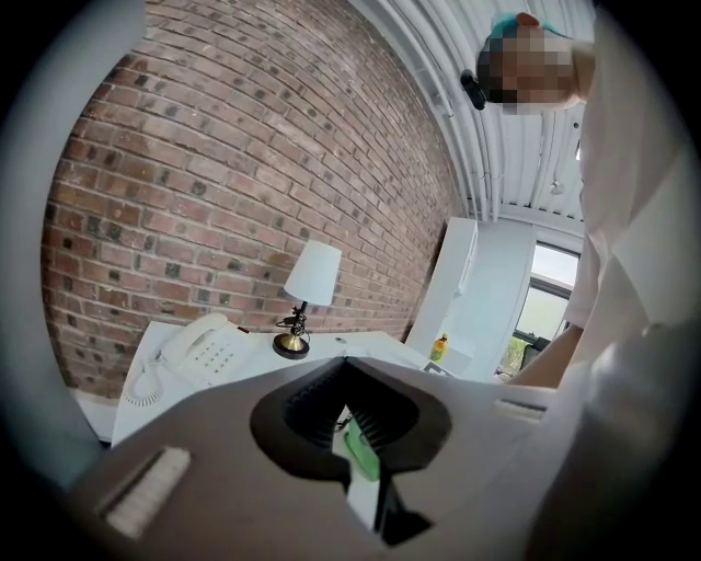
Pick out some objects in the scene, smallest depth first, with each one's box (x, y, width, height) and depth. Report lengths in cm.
white table lamp: [273, 240, 69, 119]; 46.7 cm
yellow bottle: [429, 333, 19, 31]; 68.2 cm

